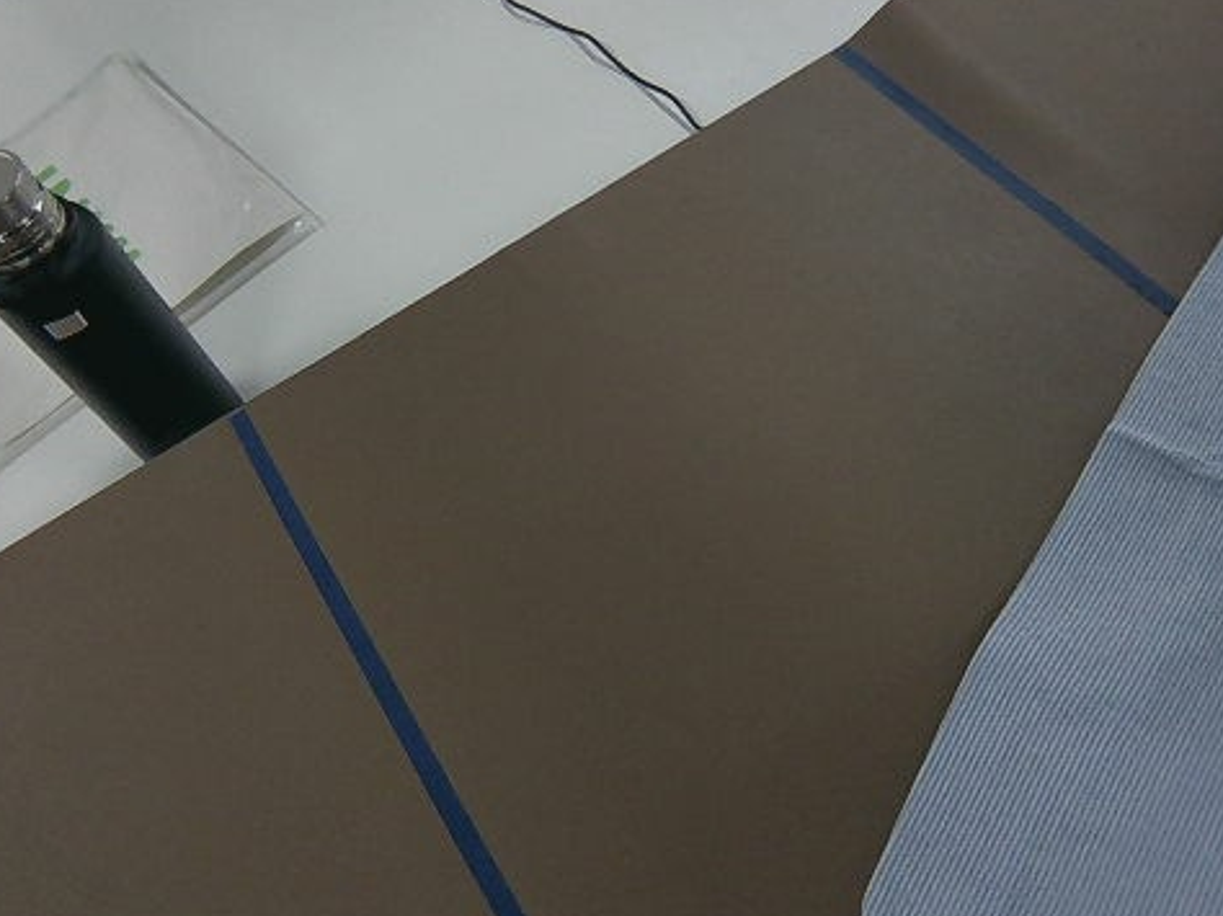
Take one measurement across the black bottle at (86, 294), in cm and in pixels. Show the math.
Physical span: about 6.7 cm
Edges: (31, 348), (126, 257)
Span in pixels = sqrt((126 - 31)^2 + (348 - 257)^2) = 132 px
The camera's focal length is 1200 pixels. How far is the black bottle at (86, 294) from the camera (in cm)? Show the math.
Distance = focal length * physical span / span in pixels = 1200 * 6.7 / 132 = 60.9 cm
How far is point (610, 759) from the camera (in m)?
0.50
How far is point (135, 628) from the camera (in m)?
0.58
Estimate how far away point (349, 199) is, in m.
0.86
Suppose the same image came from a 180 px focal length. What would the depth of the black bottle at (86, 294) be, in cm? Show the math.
Distance = focal length * physical span / span in pixels = 180 * 6.7 / 132 = 9.1 cm
